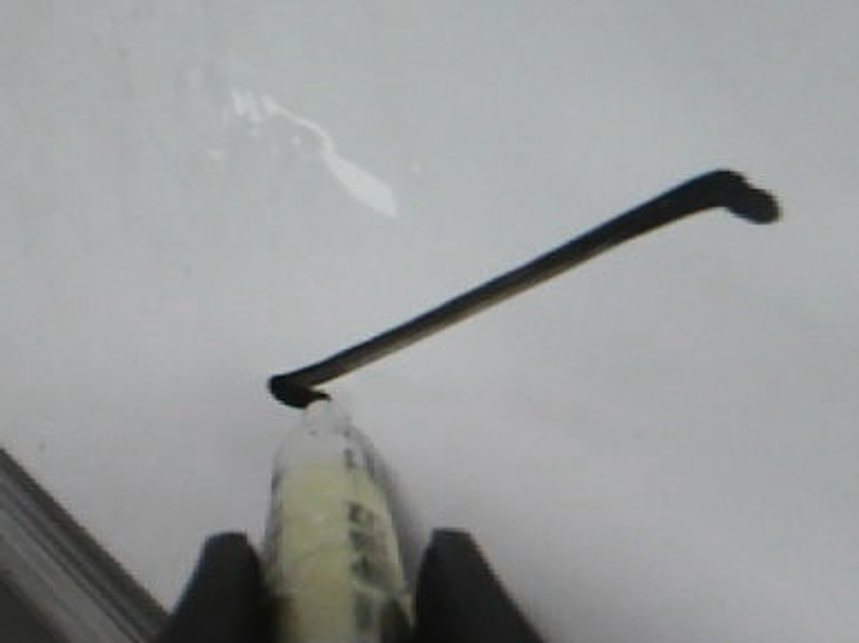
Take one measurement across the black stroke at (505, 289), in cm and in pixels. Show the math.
Real size ≈ 8.7 cm
Endpoints: (268, 384), (761, 189)
Size in pixels = √((761 − 268)² + (384 − 189)²) = 530 px
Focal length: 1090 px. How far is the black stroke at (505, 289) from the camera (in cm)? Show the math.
Distance = focal length × real size ÷ size in pixels = 1090 × 8.7 ÷ 530 = 17.9 cm
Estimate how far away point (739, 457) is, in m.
0.154
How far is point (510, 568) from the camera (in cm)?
17.4
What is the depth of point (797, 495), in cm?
15.0
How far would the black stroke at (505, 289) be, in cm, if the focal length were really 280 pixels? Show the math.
Distance = focal length × real size ÷ size in pixels = 280 × 8.7 ÷ 530 = 4.6 cm
